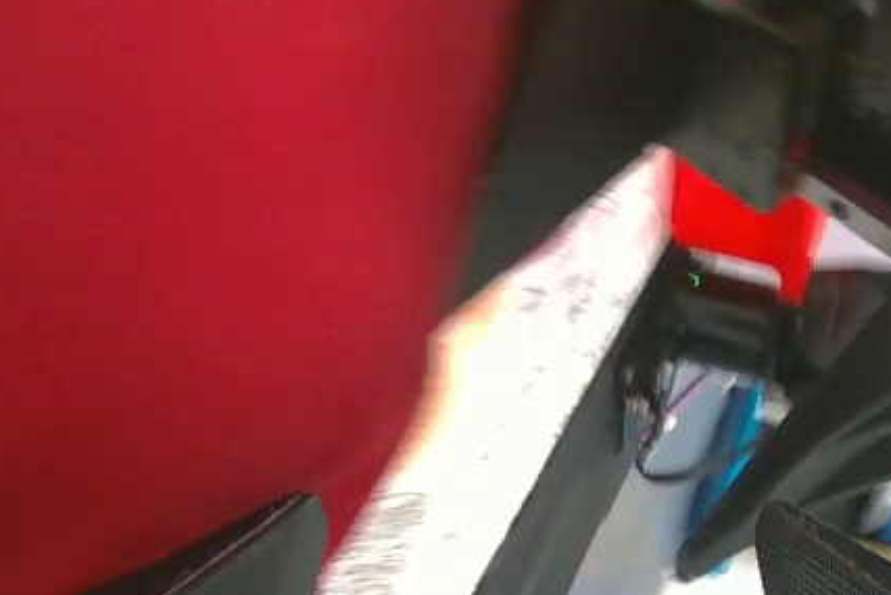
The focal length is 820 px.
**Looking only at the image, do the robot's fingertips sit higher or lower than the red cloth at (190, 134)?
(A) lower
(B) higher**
A

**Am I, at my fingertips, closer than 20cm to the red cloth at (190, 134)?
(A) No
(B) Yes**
B

